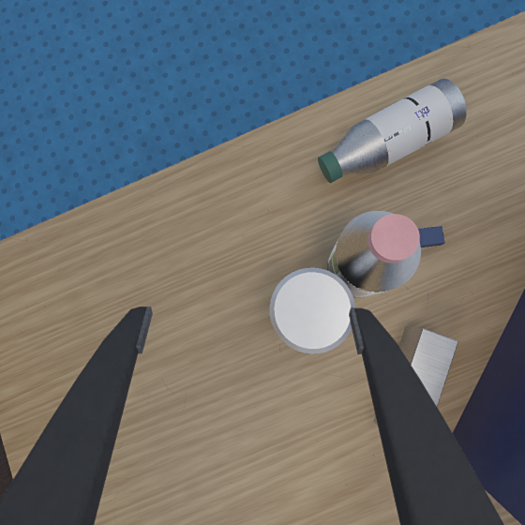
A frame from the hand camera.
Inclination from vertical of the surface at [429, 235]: 90°
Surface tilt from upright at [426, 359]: 90°
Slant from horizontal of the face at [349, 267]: 63°
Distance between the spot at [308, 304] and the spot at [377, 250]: 0.074 m
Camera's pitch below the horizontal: 81°
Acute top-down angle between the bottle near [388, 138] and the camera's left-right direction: 27°
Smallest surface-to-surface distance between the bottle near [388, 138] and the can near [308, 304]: 0.102 m
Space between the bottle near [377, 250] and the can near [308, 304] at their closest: 0.004 m
